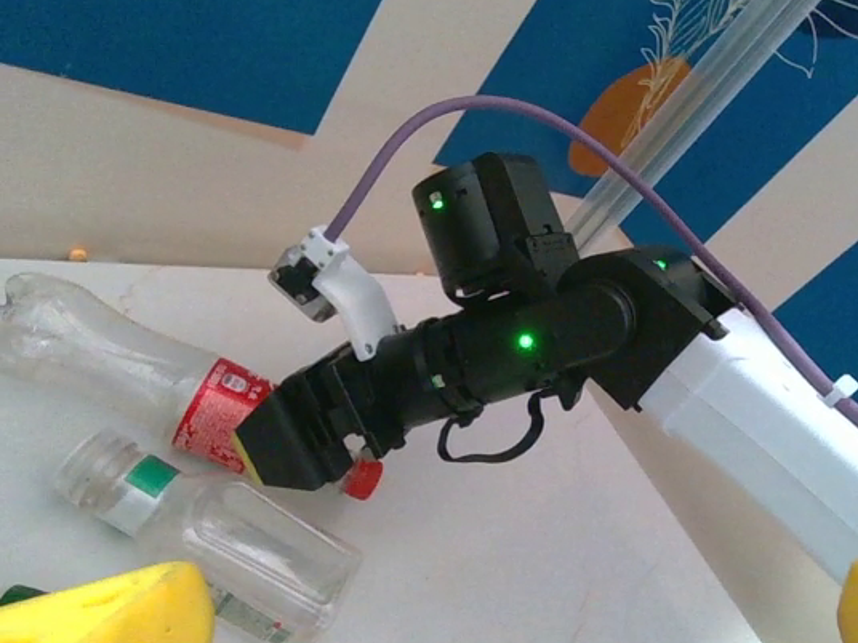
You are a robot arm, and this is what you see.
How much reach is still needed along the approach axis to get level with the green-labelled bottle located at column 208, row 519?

7.4 inches more.

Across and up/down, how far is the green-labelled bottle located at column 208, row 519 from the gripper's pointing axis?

The sideways and vertical offset from the gripper's axis to the green-labelled bottle located at column 208, row 519 is 6.4 inches to the left and 5.7 inches down.

